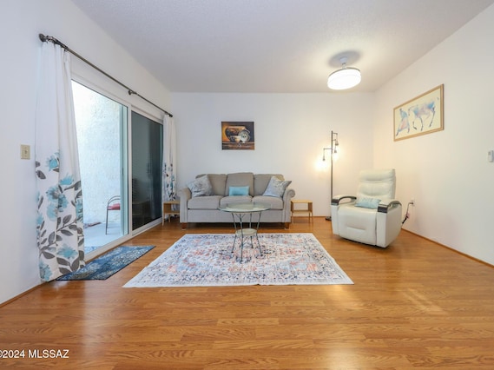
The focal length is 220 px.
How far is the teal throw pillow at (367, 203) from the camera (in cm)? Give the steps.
Opposite edges: (355, 201), (379, 204)
Physical size ≈ 33.0 cm
Apparent size = √((379 - 355)² + (204 - 201)²) = 24 px
Distance from the camera = focal length · physical size / apparent size = 220 · 33.0 / 24 = 302.5 cm
